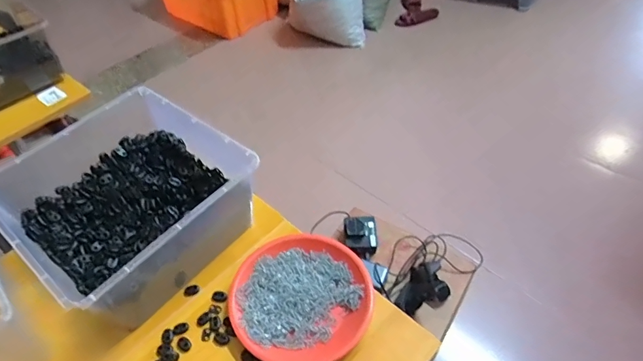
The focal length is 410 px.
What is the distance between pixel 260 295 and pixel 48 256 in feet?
1.025

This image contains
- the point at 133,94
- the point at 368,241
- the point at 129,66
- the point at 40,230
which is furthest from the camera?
the point at 129,66

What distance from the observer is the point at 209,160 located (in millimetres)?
668

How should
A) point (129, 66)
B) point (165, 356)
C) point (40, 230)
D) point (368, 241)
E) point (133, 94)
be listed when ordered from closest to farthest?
point (165, 356), point (40, 230), point (133, 94), point (368, 241), point (129, 66)

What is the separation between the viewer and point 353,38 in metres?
1.944

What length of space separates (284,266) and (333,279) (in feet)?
0.243

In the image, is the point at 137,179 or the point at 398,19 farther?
the point at 398,19

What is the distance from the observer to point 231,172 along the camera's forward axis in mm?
631

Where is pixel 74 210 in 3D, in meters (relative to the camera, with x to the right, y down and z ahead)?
(-0.392, 0.048, 0.630)

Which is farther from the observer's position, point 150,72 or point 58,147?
point 150,72

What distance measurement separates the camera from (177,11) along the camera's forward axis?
2.206 metres

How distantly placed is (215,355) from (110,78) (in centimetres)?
178.7

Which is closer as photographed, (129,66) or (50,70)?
(50,70)

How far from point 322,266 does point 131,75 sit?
5.584 feet

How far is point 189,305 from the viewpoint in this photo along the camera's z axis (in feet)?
1.871

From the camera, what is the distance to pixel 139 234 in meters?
0.610

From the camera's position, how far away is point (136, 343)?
537 millimetres

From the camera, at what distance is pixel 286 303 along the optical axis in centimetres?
55.2

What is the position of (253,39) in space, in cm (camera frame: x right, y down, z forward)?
(-31.6, -64.7, 190.6)

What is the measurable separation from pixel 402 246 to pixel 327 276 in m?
0.387

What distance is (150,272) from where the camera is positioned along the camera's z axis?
0.547 metres

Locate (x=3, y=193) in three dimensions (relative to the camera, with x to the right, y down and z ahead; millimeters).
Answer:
(-471, 20, 583)

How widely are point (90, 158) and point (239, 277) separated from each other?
1.094 feet
